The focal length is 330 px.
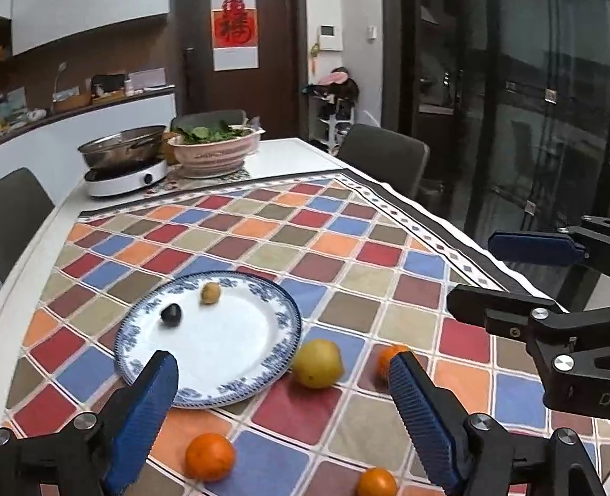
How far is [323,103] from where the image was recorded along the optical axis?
222.4 cm

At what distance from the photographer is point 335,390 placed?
0.977 feet

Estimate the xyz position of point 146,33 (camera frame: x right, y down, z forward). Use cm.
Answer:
(-100.1, -143.8, 164.8)

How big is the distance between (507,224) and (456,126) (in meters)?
0.59

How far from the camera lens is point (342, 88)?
81.96 inches

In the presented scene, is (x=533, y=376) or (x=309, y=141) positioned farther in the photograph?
(x=309, y=141)

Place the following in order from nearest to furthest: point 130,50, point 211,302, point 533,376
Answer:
point 533,376 → point 211,302 → point 130,50

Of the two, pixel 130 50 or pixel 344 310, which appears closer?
pixel 344 310

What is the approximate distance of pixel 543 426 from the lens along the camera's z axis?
0.774ft

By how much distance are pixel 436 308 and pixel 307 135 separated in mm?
2236

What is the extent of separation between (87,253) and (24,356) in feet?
0.86

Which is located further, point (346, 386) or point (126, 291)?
point (126, 291)

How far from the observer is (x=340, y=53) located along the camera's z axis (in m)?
2.20

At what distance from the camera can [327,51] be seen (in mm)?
2167

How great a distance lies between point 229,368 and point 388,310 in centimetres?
20.7

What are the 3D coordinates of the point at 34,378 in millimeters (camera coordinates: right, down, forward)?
(-322, 151, 271)

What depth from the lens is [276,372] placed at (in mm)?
300

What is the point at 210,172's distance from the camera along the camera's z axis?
843mm

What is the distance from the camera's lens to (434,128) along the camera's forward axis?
2057 millimetres

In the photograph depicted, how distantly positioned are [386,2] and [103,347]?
2158 millimetres

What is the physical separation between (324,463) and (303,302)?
0.703 ft

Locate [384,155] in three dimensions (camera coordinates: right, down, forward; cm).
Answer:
(22.7, -26.6, 90.1)

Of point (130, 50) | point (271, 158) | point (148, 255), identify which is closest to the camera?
point (148, 255)
